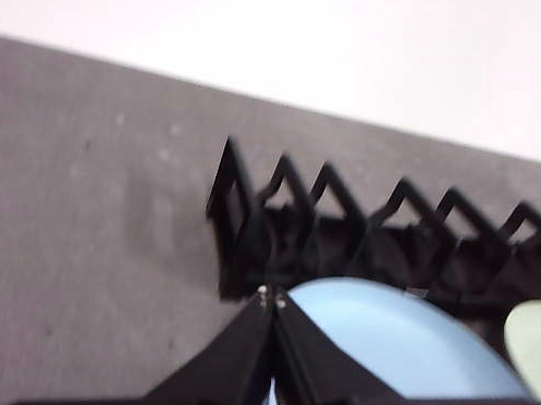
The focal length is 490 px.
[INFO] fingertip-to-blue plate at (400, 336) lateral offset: 102 mm to the right.
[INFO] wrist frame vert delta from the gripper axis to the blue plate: 166 mm down.
